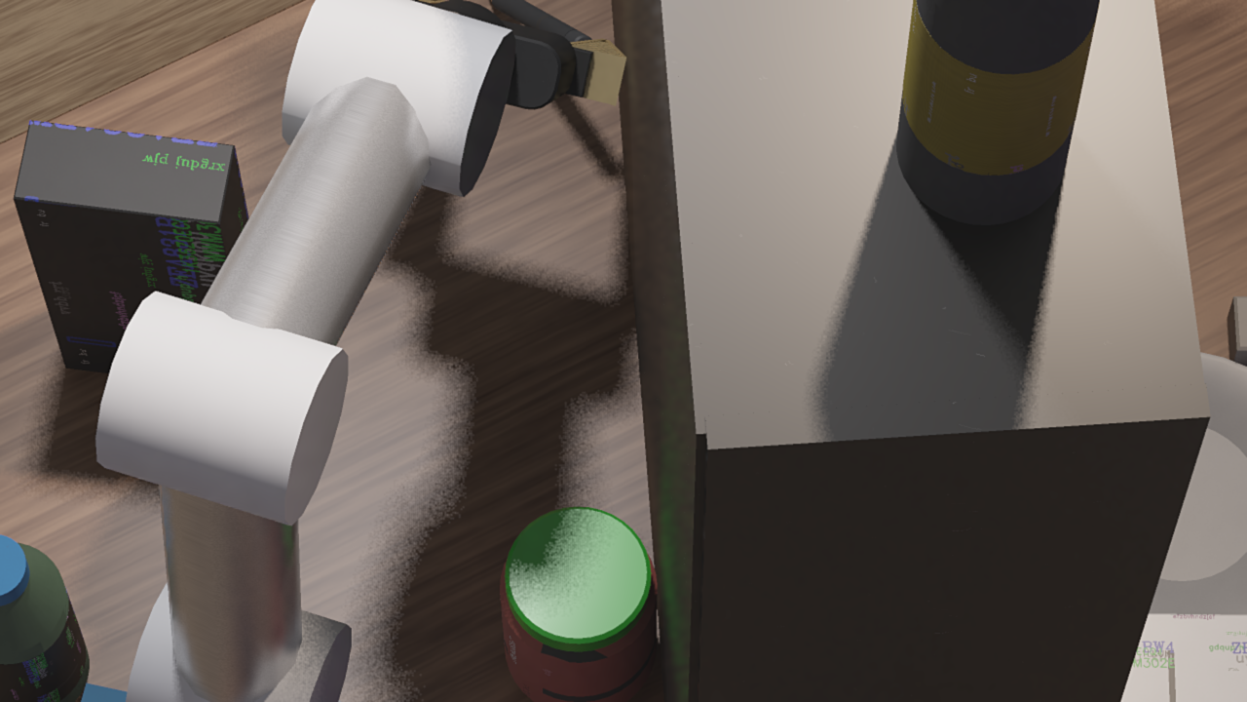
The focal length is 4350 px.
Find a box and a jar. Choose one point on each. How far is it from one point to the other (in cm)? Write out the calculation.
Box: pixel (122, 227), depth ≈ 198.1 cm
Jar: pixel (579, 608), depth ≈ 198.7 cm
Offset across the image ≈ 27.1 cm
Depth offset = 198.7 − 198.1 = 0.6 cm
Total distance = √(offset across the image² + depth offset²) = √(27.1² + 0.6²) = 27.1 cm
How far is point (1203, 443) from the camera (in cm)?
212.6
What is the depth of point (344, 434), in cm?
213.4
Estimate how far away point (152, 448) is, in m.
1.697
